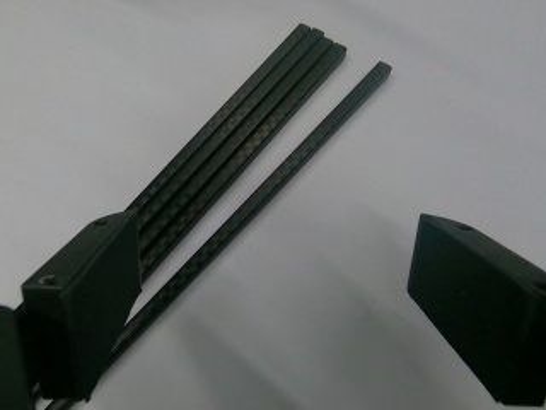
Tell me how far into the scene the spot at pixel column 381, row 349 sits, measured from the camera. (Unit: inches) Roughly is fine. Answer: 5 inches.
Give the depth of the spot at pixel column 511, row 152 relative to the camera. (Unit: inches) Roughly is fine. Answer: 6 inches.
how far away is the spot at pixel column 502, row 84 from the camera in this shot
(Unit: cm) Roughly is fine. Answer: 16 centimetres.
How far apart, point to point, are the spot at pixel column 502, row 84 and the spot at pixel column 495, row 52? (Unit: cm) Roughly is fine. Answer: 2 centimetres.
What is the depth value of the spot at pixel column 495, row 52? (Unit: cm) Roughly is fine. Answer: 17 centimetres.
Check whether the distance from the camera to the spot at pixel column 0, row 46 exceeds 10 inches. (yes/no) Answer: No.
